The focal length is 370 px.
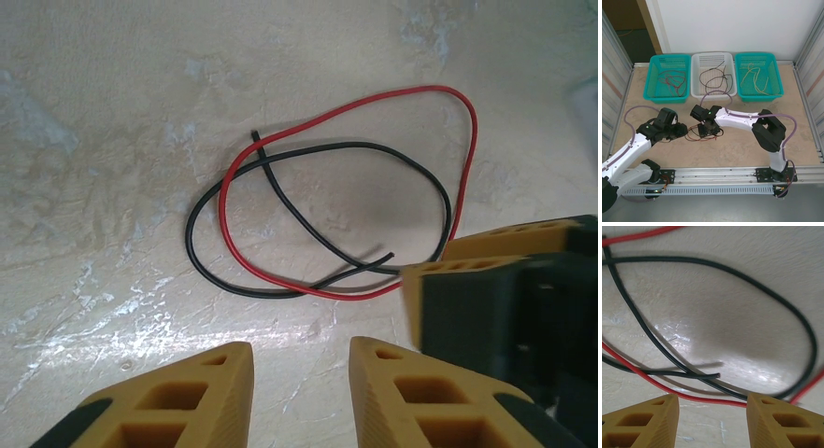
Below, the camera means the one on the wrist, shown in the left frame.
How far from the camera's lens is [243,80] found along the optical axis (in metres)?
0.175

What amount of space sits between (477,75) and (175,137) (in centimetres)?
20.7

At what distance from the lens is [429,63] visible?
22.6cm

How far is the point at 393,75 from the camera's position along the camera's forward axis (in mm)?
215

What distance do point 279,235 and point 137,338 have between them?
0.084 meters

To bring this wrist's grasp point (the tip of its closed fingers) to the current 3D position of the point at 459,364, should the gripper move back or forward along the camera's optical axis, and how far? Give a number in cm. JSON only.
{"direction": "forward", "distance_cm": 4.5}

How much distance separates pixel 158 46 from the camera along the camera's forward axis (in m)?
0.157

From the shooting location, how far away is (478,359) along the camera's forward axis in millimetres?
131

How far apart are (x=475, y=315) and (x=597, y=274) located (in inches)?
1.51

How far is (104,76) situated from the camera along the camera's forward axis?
0.490ft

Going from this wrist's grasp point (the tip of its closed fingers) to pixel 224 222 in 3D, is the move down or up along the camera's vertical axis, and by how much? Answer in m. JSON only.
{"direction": "up", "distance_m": 0.034}

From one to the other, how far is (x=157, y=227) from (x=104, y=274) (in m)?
0.030

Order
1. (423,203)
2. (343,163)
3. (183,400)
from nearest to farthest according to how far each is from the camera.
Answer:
(183,400), (343,163), (423,203)

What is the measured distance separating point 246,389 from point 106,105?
129 mm

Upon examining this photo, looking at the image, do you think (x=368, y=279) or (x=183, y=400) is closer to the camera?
(x=183, y=400)

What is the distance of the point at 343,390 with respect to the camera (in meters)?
0.227

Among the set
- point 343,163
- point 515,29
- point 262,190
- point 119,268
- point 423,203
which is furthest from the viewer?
point 515,29

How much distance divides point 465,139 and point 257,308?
0.180 m

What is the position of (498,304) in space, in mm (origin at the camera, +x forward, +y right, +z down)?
(121, 68, 28)

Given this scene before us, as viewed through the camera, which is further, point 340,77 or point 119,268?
point 340,77

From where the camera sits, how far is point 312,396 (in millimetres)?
216

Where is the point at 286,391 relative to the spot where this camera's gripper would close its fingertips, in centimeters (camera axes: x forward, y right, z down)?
(11.4, -0.6, 6.3)

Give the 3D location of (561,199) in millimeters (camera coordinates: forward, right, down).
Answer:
(311, 230, -19)

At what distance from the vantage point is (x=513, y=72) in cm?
26.3

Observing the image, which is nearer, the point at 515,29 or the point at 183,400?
the point at 183,400

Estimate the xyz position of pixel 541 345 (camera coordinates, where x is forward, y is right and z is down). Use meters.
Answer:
(0.118, 0.081, 0.041)

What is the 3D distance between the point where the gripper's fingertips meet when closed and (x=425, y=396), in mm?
33
